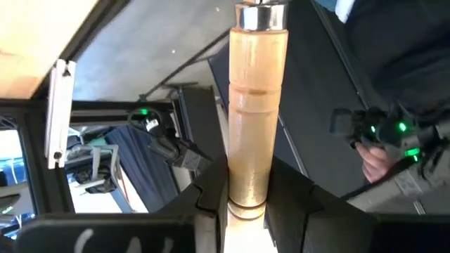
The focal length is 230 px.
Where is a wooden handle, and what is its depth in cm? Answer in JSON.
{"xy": [256, 46], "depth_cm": 6.6}
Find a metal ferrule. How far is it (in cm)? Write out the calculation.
Position in the image: (260, 17)
Edge pixels: (236, 17), (286, 16)
Size in pixels = sqrt((286 - 236)**2 + (17 - 16)**2) = 50 px
Real size ~ 1.4 cm
Depth = focal length * real size / size in pixels = 230 * 1.4 / 50 = 6.4 cm
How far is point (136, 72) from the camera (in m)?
2.053
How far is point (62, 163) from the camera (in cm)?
32.6
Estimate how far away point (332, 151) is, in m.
1.631
